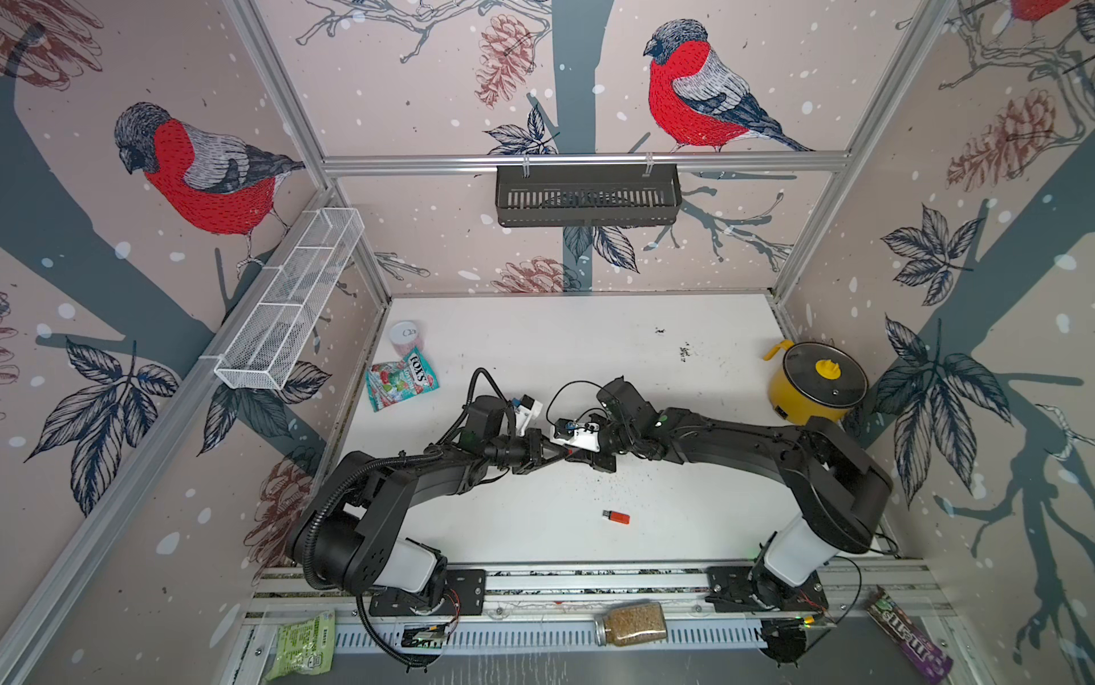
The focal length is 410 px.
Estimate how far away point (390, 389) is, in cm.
98.8
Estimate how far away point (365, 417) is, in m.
0.99
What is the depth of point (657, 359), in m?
1.09
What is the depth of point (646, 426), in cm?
69.7
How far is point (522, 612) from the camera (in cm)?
73.0
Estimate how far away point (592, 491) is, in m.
0.87
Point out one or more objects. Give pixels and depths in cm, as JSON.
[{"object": "red usb drive", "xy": [611, 515], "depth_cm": 83.0}, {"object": "green candy packet", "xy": [387, 383], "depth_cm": 99.4}, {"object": "pink can", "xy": [404, 336], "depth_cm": 107.1}, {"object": "glass jar of seeds", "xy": [629, 624], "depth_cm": 67.4}]
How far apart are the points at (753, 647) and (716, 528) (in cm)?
19.1
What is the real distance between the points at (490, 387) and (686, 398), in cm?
49.3
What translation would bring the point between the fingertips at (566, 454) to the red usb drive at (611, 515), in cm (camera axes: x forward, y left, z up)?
-1.1, -9.0, -12.0
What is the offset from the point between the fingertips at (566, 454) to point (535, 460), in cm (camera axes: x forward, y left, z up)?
-8.7, 5.8, 1.3
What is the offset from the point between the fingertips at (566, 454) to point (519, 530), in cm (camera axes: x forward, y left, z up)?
-2.0, 9.3, -14.4
